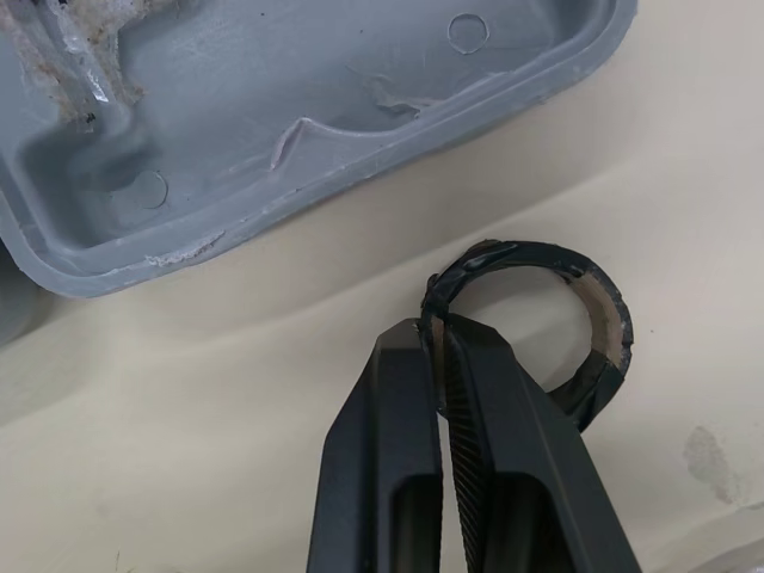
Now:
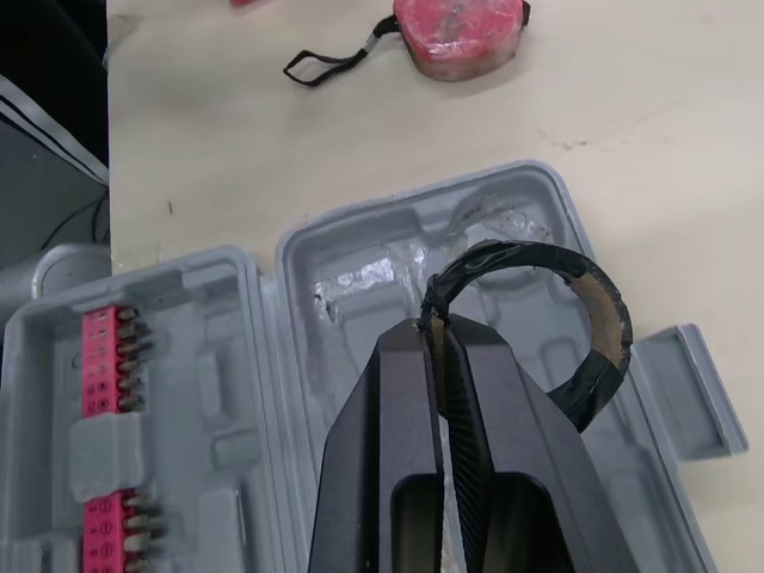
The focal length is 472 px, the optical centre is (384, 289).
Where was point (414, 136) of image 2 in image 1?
out of view
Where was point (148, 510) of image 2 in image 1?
out of view
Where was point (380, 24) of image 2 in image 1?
out of view
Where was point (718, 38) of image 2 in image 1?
out of view
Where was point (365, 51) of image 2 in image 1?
out of view
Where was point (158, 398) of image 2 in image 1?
out of view
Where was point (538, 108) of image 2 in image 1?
out of view
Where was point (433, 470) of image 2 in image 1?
on the gripper
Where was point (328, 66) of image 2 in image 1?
out of view
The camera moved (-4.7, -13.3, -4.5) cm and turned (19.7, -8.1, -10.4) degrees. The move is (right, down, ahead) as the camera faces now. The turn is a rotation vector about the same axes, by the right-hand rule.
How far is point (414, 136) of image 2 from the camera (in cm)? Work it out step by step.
Match in image 1: out of view, so can't triangulate
Depth ≈ 22.6 cm
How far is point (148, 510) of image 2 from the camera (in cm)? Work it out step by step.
Match in image 1: out of view, so can't triangulate
Depth ≈ 18.5 cm
